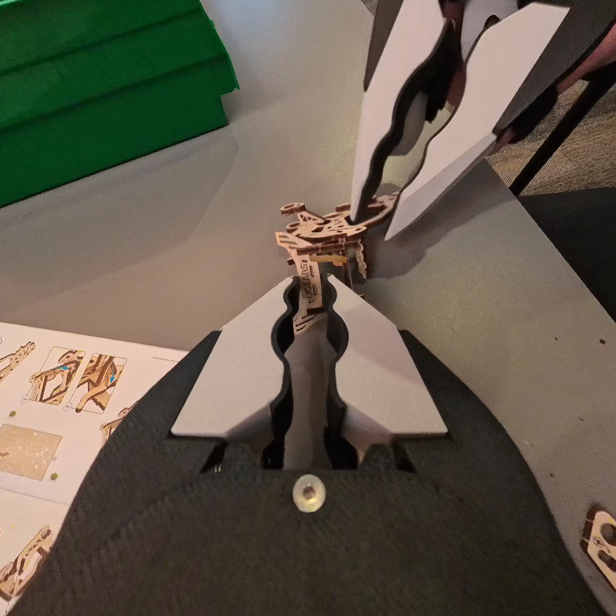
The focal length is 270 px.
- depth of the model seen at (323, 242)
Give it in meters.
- 0.148 meters or so.
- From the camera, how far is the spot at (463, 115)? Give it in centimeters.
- The depth is 11.7 centimeters.
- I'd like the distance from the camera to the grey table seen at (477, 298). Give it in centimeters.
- Depth: 16.4 centimeters.
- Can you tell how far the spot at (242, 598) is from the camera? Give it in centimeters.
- Its depth is about 3.8 centimeters.
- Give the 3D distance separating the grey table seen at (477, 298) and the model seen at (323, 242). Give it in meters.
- Somewhere around 0.101 meters.
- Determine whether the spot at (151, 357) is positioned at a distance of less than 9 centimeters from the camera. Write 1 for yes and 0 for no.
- 0
